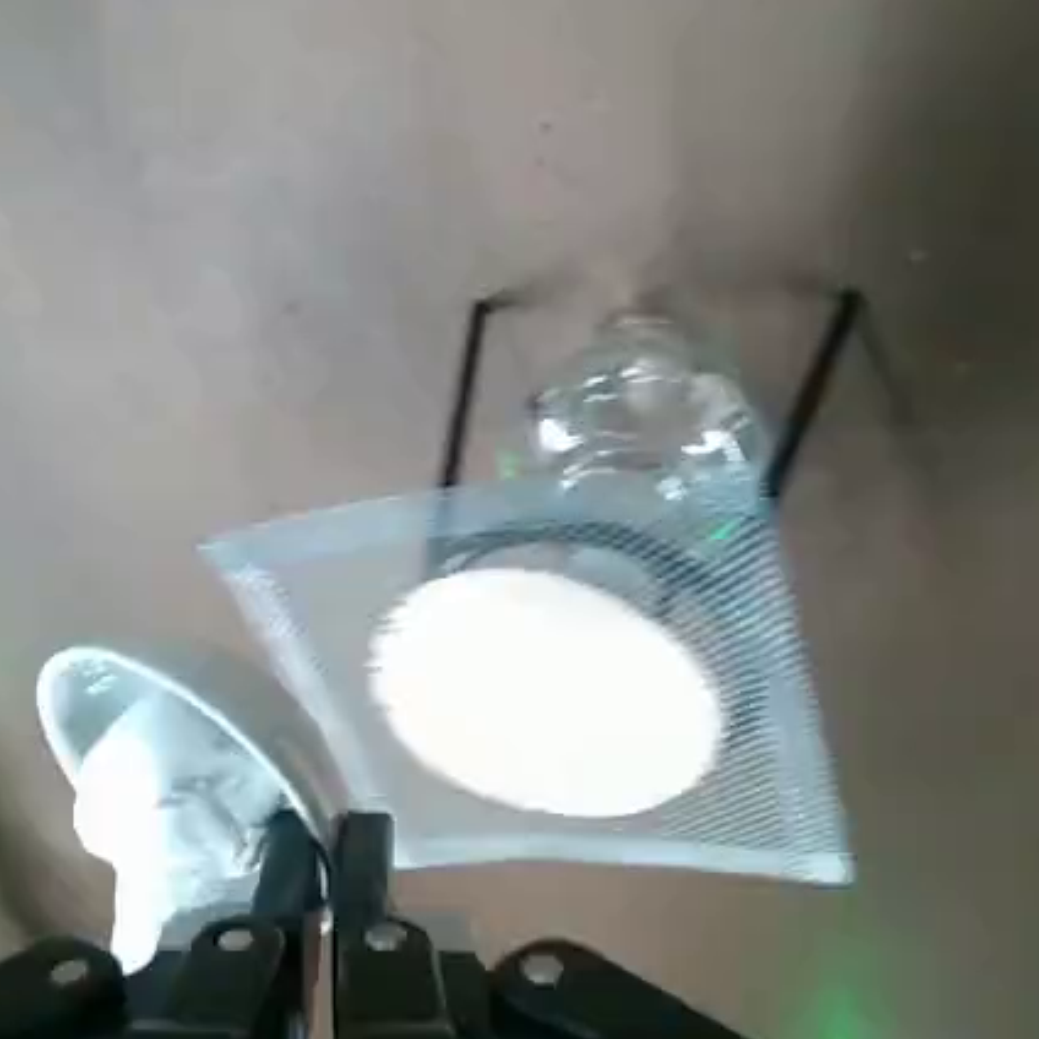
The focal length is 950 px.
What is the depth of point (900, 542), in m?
0.31
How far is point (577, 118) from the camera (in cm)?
26.5
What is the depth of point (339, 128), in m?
0.29
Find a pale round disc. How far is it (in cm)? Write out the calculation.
Pixel: (530, 689)
Edge pixels: (373, 636), (717, 751)
Size in the image = sqrt((717 - 373)^2 + (751 - 636)^2) = 363 px
True size ≈ 8.4 cm
Depth = focal length * true size / size in the image = 950 * 8.4 / 363 = 22.0 cm
